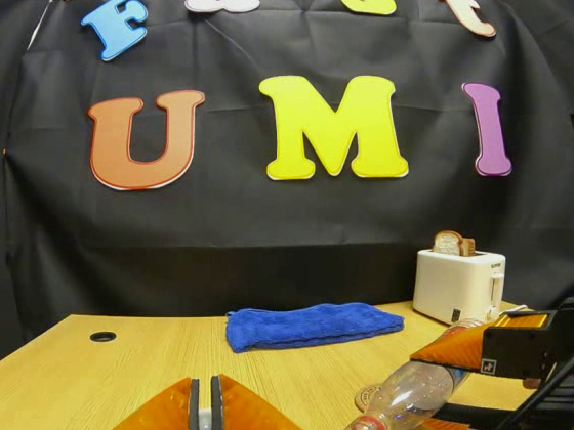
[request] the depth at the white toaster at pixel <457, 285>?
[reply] around 58.3 centimeters
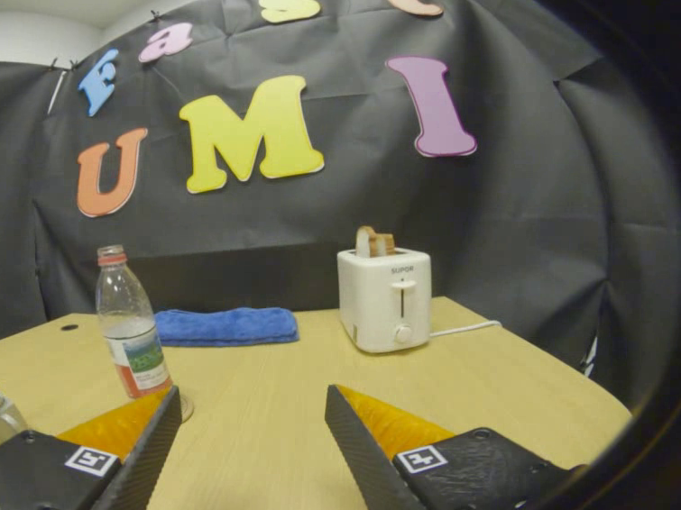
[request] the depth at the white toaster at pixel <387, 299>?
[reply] around 44.4 centimeters
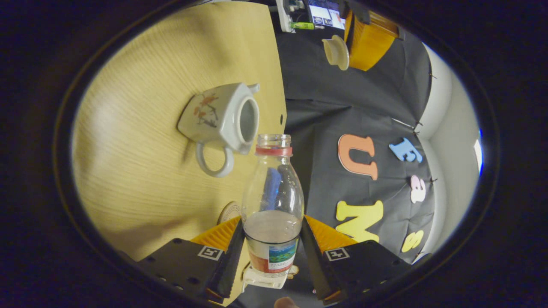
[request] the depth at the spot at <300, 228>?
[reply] around 11.6 centimeters
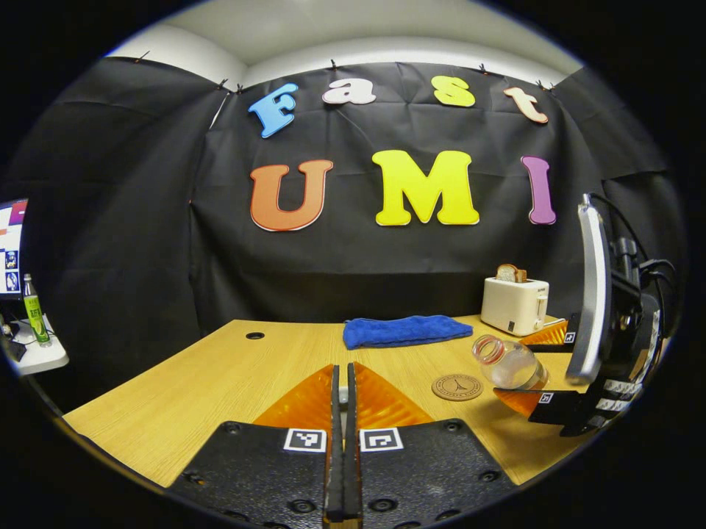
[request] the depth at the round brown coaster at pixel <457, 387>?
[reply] around 31.1 centimeters
